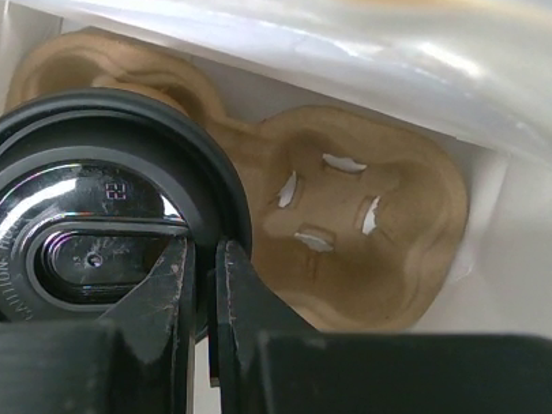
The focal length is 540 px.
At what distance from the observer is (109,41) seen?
25.9 centimetres

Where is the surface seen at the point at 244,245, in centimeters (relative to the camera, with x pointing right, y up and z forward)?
(-0.9, -1.1, 15.0)

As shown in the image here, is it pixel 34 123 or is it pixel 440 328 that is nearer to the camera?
pixel 34 123

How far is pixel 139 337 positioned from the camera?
0.078 metres

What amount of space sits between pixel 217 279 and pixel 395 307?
0.208 m

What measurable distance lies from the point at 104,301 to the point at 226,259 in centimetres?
4.9

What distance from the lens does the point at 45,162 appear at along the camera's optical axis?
0.413 ft

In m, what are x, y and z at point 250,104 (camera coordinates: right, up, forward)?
(-0.013, 0.052, 0.269)

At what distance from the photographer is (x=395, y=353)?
35mm

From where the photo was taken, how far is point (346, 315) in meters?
0.306

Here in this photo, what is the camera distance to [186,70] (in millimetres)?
263

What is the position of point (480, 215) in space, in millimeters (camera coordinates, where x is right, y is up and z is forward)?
(103, -4, 284)

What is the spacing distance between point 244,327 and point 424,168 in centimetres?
21.0

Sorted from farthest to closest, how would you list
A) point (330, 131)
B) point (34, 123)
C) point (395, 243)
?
point (395, 243) → point (330, 131) → point (34, 123)

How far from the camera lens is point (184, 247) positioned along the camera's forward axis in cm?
13.2

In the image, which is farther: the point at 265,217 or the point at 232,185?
the point at 265,217

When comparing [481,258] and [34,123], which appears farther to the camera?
[481,258]

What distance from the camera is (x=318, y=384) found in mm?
35

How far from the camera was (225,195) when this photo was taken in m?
0.145

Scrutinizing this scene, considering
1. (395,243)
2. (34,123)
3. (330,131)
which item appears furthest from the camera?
(395,243)

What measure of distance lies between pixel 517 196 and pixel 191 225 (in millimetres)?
200

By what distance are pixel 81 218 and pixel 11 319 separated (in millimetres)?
40
